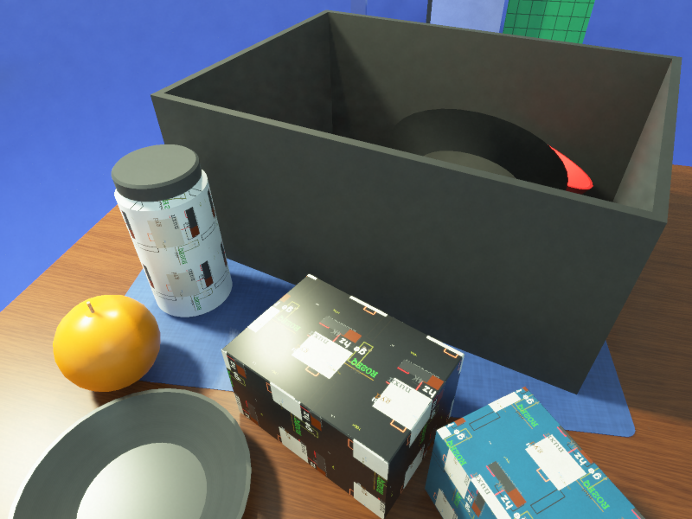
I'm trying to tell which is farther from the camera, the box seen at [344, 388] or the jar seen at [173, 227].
The jar.
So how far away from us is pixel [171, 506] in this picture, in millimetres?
321 millimeters.
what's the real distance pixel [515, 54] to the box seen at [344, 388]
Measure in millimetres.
426 millimeters.
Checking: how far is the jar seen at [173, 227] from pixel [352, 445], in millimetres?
217 millimeters.
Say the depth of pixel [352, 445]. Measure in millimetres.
280 millimeters.
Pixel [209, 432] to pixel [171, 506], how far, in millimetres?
51 millimeters.
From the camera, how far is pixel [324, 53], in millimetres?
631 millimeters.
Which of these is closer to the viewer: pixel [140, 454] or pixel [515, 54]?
Pixel [140, 454].
